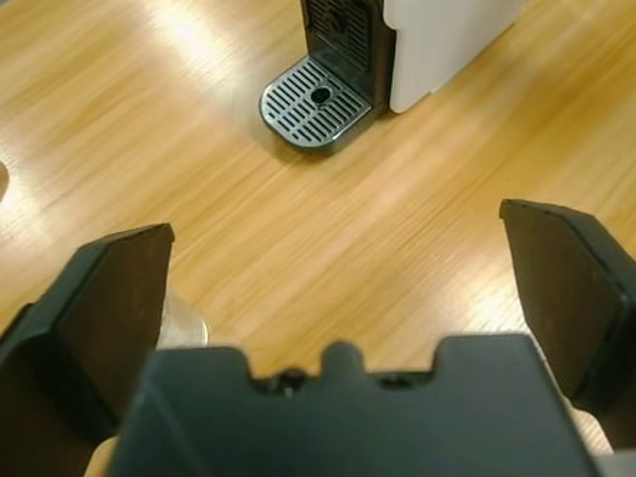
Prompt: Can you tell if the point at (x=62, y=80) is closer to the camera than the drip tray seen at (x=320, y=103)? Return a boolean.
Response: False

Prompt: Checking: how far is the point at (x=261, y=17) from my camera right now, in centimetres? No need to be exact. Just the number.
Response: 45

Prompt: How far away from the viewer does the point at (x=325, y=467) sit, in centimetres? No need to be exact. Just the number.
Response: 4

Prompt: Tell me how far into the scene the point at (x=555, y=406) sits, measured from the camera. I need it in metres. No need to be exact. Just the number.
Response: 0.05

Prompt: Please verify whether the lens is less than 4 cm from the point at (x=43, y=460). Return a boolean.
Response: False

